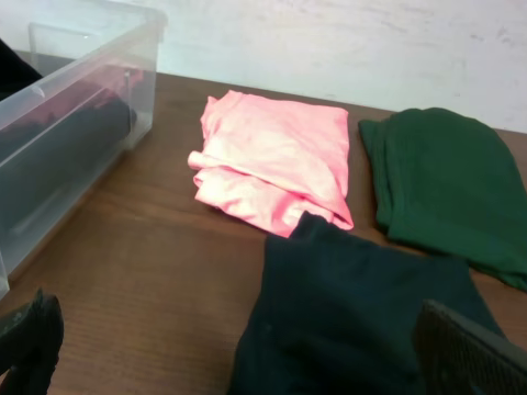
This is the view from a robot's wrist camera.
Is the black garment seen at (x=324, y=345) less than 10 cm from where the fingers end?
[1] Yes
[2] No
2
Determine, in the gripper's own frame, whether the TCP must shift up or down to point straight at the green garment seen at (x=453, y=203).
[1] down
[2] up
1
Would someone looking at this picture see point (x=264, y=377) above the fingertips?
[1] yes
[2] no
2
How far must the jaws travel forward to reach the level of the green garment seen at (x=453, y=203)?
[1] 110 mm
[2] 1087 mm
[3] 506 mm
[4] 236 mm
4
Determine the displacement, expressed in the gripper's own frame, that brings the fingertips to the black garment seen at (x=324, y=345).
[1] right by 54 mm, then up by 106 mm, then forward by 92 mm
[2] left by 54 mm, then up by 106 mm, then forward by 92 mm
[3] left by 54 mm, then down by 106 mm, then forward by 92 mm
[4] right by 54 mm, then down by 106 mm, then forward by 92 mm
4
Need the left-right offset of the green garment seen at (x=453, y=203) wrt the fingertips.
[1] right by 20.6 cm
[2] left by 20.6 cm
1
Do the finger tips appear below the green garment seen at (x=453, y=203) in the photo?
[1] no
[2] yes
2
